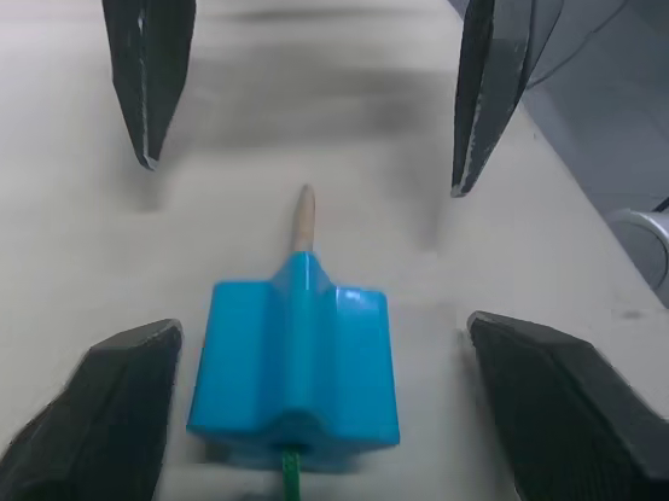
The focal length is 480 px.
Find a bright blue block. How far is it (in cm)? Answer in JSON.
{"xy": [297, 361], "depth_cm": 7.4}
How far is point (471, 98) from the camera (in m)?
0.101
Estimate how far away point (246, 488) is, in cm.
8.6
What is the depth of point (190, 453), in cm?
8.9
